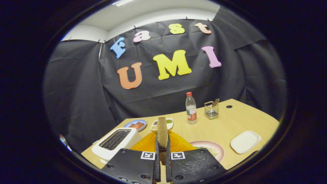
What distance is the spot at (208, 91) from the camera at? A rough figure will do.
82 centimetres
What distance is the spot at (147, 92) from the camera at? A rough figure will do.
87 centimetres
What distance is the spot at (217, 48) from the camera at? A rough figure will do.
71 centimetres
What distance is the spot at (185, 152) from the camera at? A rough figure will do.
6 centimetres
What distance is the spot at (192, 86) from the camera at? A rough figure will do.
83 centimetres
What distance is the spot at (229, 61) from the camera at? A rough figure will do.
70 centimetres
